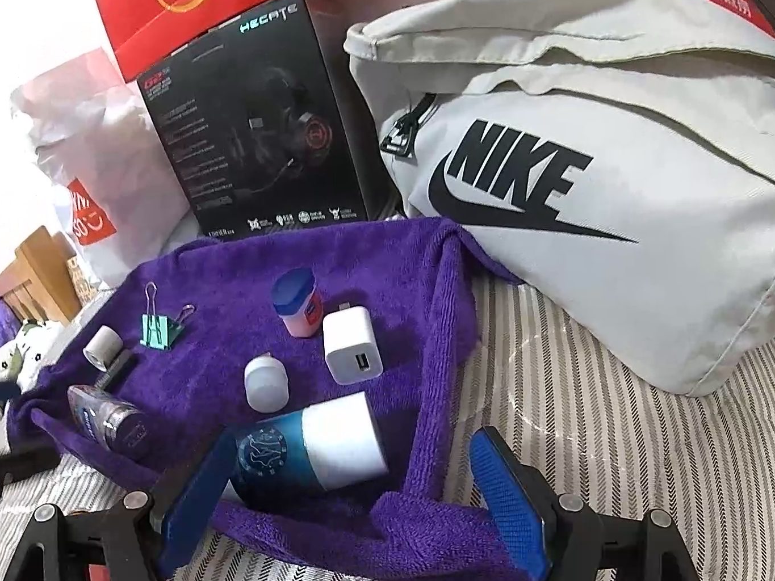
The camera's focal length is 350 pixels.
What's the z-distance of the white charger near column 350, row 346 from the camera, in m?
0.165 metres.

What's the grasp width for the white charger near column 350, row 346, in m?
0.025 metres.

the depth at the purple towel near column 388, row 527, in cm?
9.3 centimetres.

